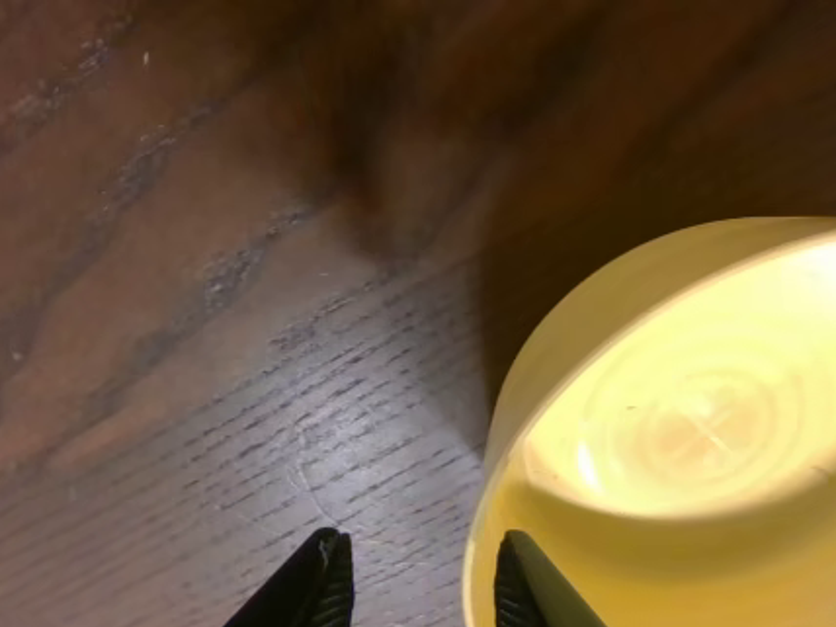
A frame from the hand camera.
### Does the extended centerline of the gripper come within 5 centimeters of the yellow cup? (yes/no)
no

### What is the projected distance from the fingertips to the yellow cup along the approach direction? Answer in centimetres. Digits only.
5.0

